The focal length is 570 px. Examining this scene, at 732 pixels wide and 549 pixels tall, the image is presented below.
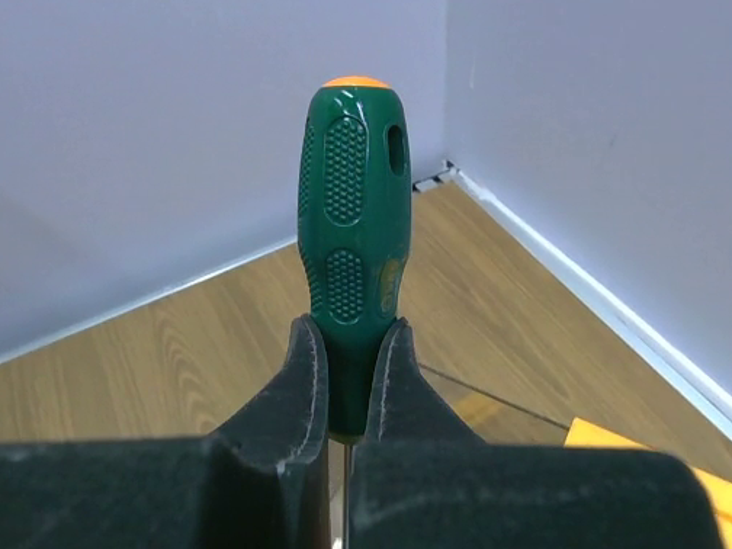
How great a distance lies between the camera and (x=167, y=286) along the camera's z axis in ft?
1.902

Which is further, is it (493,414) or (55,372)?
(55,372)

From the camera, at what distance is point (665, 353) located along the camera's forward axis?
0.440 meters

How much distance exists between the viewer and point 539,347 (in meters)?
0.452

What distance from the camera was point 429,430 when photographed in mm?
81

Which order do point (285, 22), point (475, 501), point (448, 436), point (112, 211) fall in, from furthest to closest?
point (112, 211)
point (285, 22)
point (448, 436)
point (475, 501)

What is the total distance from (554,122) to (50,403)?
0.467 meters

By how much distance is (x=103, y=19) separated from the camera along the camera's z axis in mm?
408

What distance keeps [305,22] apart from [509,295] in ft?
0.956

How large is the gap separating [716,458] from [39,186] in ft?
1.790

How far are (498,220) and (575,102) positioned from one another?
154 mm

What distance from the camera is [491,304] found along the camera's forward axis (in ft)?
1.591

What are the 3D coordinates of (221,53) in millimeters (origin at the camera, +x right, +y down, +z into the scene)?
(-118, -181, 464)

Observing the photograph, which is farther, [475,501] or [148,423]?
[148,423]

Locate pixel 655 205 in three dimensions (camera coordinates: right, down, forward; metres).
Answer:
(0.212, -0.050, 0.406)

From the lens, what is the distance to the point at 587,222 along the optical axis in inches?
19.03

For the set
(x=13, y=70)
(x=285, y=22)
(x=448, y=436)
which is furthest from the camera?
(x=285, y=22)

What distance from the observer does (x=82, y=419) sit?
444 millimetres

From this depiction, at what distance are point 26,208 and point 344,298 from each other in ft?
1.452

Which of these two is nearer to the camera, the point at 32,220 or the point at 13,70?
the point at 13,70

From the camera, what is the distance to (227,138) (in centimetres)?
51.6

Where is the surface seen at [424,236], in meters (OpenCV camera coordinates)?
(0.057, -0.037, 0.551)

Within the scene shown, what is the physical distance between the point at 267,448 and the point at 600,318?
444 mm
